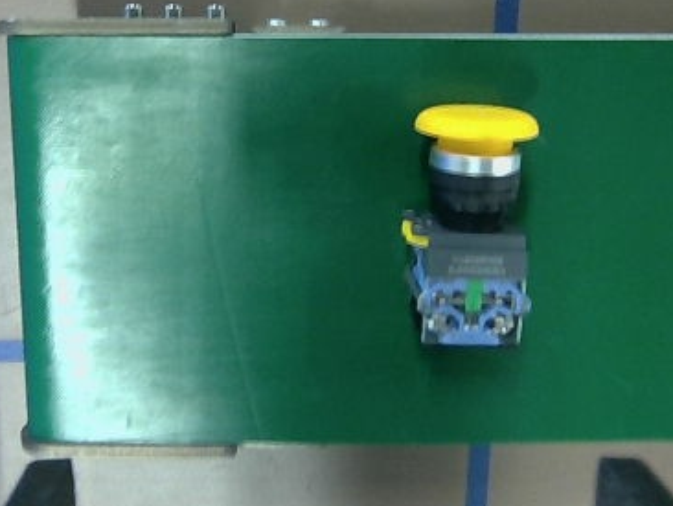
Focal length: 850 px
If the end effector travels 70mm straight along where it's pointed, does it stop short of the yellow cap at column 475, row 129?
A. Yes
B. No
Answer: A
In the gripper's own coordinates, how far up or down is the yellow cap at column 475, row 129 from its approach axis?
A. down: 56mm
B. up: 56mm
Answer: B
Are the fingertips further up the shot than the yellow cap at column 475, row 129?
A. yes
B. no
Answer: B
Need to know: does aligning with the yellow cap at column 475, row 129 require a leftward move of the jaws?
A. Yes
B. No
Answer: B
